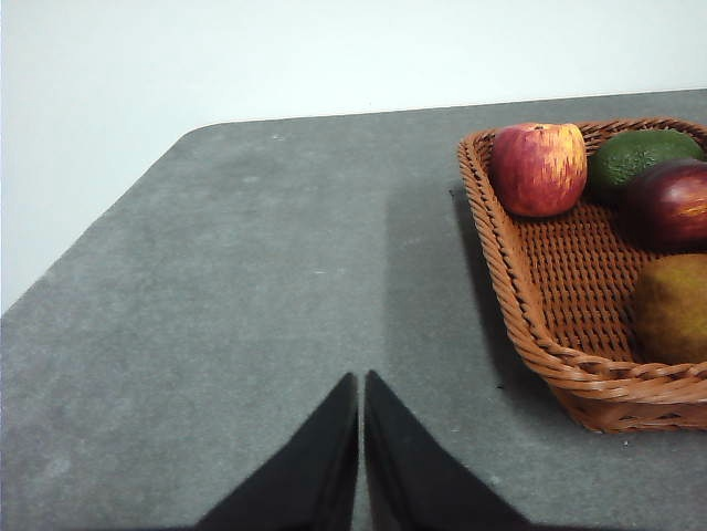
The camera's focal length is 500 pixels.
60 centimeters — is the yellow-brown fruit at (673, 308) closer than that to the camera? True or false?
True.
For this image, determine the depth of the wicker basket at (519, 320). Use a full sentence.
From where the picture was taken, the wicker basket at (519, 320) is about 22.2 centimeters away.
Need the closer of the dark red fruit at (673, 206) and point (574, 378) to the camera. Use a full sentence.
When the dark red fruit at (673, 206) and point (574, 378) are compared by distance to the camera, the closer is point (574, 378).
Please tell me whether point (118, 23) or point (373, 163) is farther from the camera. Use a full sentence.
In this photo, of point (118, 23) and point (373, 163), the more distant one is point (118, 23).
